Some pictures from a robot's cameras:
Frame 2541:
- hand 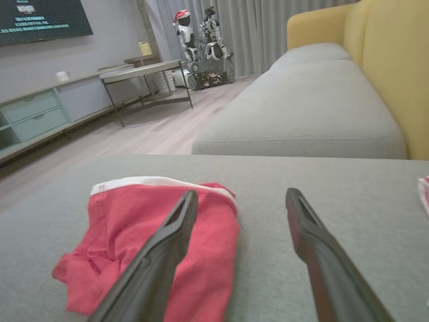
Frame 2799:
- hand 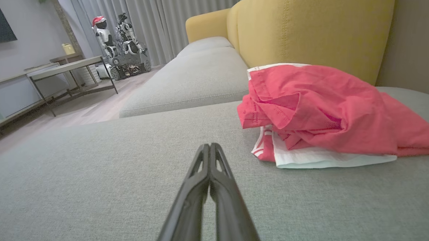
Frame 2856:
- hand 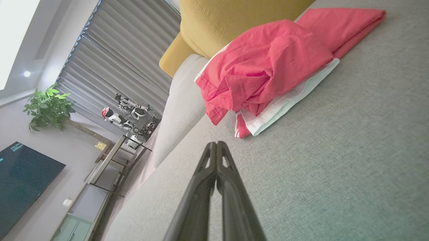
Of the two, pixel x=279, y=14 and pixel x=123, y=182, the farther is pixel x=123, y=182.
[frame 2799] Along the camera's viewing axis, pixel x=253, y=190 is 20 cm out.
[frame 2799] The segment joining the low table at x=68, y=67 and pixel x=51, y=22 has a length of 167 cm.
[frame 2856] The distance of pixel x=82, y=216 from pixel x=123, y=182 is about 74 cm.
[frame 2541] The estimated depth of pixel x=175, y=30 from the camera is 366 cm.
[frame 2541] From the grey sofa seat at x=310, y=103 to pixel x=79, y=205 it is 61 cm.
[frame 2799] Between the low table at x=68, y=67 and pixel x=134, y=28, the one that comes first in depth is the low table at x=68, y=67.
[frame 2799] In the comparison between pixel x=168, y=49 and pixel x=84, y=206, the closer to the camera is pixel x=84, y=206.
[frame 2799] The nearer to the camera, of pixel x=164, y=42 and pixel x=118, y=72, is pixel x=118, y=72.
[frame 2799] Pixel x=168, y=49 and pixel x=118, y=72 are 109 cm apart.
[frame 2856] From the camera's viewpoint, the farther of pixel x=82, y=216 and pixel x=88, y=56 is pixel x=88, y=56.
